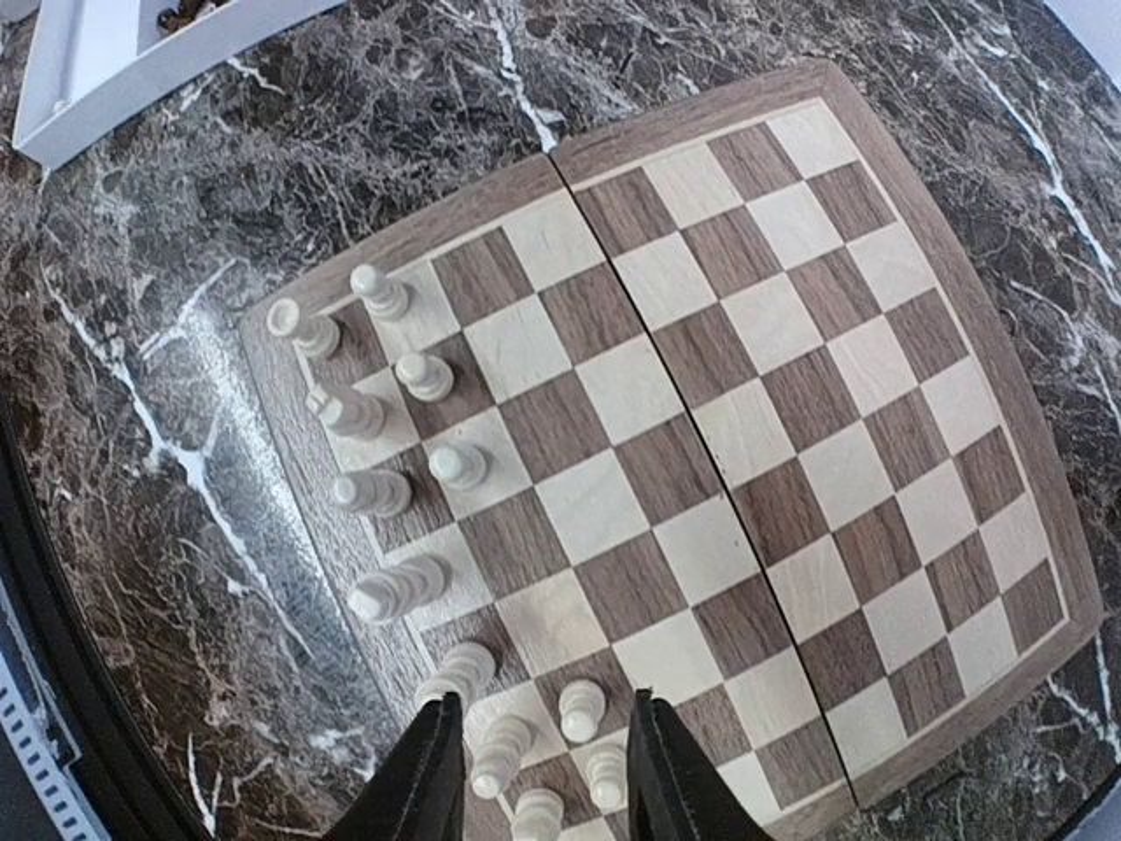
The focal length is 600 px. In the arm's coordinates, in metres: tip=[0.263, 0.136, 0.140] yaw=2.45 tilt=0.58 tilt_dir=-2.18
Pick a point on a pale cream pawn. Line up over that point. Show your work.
Pale cream pawn: pixel (538, 813)
Where the gripper would land: (563, 616)
Offset right in the picture ≈ -0.009 m
Offset up in the picture ≈ -0.076 m
Picture right, in the arm's axes = (cos(yaw), sin(yaw)) = (cos(2.45), sin(2.45)) = (-0.770, 0.638)
Picture up, in the arm's axes = (-sin(yaw), cos(yaw)) = (-0.638, -0.770)
Move = offset right × picture right + offset up × picture up = -0.009 × (-0.770, 0.638) + (-0.076) × (-0.638, -0.770) = (0.055, 0.053) m
New position = tip + move = (0.263, 0.136) + (0.055, 0.053) = (0.318, 0.189) m
Distance to move = √(0.055² + 0.053²) = 0.076 m
Lined up to begin with (within 0.02 m)? 0.076 ≥ 0.02, so no
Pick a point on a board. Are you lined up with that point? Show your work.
Board: pixel (773, 500)
Where the gripper would land: (563, 616)
Offset right in the picture ≈ 0.073 m
Offset up in the picture ≈ 0.039 m
Picture right, in the arm's axes = (cos(yaw), sin(yaw)) = (cos(2.45), sin(2.45)) = (-0.770, 0.638)
Picture up, in the arm's axes = (-sin(yaw), cos(yaw)) = (-0.638, -0.770)
Move = offset right × picture right + offset up × picture up = 0.073 × (-0.770, 0.638) + 0.039 × (-0.638, -0.770) = (-0.081, 0.017) m
New position = tip + move = (0.263, 0.136) + (-0.081, 0.017) = (0.182, 0.153) m
Distance to move = √((-0.081)² + 0.017²) = 0.083 m
Lined up (within 0.02 m)? 0.083 ≥ 0.02, so no
